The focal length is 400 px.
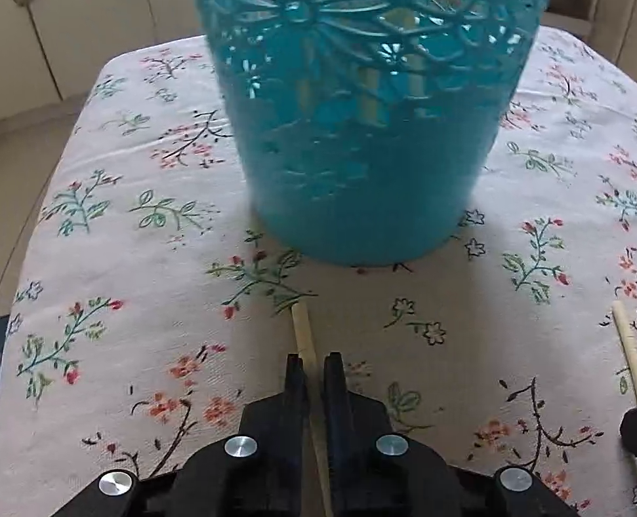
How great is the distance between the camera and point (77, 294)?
14.7cm

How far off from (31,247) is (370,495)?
7.33 inches

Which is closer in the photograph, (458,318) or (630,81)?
(458,318)

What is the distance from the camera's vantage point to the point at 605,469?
0.319ft

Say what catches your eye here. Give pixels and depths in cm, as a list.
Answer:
- teal basket (362, 101): 9.7 cm
- floral bench (100, 246): 16.3 cm

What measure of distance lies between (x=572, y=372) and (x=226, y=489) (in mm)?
124

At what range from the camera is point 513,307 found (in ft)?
0.464

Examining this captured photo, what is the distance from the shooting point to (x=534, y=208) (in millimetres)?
174

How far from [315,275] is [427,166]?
62mm

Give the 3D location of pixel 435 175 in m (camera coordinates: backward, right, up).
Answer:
(-0.121, 0.037, 0.026)

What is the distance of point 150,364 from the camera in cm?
13.0

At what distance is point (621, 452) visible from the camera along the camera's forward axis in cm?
10.0

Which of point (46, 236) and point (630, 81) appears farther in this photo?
point (630, 81)

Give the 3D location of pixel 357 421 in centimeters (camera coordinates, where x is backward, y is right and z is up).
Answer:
(-9.0, 0.9, -3.8)

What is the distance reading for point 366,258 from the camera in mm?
154

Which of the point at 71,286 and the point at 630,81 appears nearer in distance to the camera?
the point at 71,286

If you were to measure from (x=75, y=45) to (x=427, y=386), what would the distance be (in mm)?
1229

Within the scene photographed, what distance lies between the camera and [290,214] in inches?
5.78
